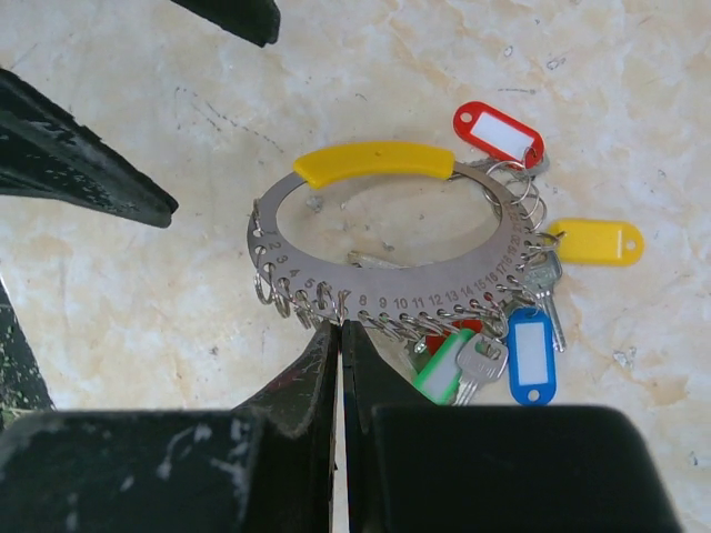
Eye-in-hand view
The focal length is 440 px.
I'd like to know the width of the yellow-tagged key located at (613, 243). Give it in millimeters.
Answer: approx. 22 mm
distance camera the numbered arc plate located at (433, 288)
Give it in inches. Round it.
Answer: approx. 7 in
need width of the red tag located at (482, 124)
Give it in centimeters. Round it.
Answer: approx. 2 cm
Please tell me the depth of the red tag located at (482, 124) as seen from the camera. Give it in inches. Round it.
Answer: approx. 9 in
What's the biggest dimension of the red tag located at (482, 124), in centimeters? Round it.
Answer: approx. 5 cm
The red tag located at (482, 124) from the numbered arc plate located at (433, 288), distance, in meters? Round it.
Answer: approx. 0.10 m
